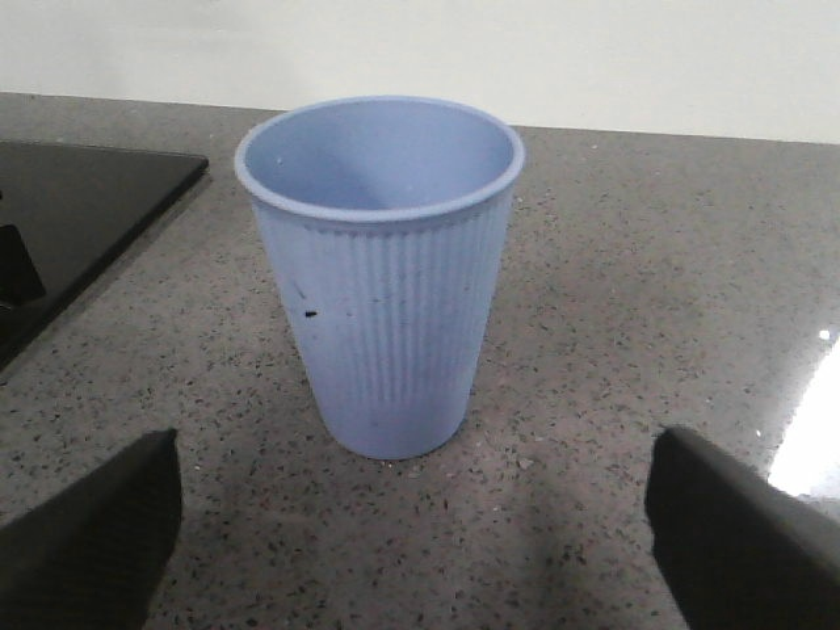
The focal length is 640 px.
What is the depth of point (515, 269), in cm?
32.6
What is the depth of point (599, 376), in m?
0.263
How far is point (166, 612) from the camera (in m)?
0.188
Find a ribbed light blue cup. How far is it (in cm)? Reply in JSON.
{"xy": [381, 193], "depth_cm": 23.1}
